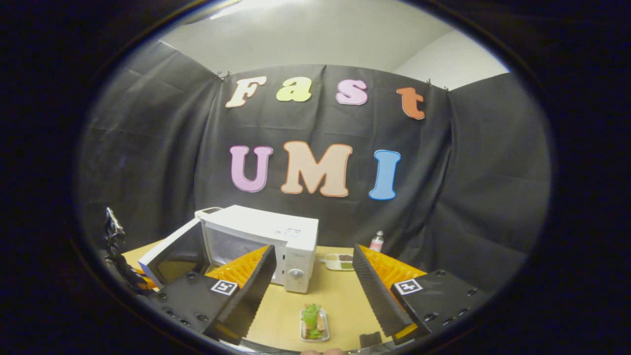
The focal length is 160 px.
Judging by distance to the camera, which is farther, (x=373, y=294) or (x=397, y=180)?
(x=397, y=180)

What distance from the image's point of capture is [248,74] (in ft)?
2.58

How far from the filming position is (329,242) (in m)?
0.88

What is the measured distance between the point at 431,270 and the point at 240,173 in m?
1.35

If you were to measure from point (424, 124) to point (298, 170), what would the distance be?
0.86m

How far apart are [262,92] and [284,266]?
3.444 ft

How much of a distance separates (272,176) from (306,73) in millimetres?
804

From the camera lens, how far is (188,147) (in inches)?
30.52

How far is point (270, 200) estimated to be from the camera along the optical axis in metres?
0.88

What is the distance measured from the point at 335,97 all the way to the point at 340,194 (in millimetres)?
659

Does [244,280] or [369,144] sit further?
[369,144]

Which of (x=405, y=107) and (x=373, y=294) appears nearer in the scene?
(x=373, y=294)

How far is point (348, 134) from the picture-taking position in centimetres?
83.6

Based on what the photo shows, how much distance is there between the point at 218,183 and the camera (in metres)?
0.84

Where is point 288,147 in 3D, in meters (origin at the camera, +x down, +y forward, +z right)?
(-0.215, 0.858, -0.154)

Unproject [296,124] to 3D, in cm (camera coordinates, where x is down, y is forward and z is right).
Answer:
(-36.5, 85.1, -11.3)

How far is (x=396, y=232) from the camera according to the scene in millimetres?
832

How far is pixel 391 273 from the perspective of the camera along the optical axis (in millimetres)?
85

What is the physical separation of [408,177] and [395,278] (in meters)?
0.89

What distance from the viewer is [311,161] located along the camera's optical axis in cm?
86.0

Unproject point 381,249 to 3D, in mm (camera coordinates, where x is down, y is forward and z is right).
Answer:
(490, 846, 415)
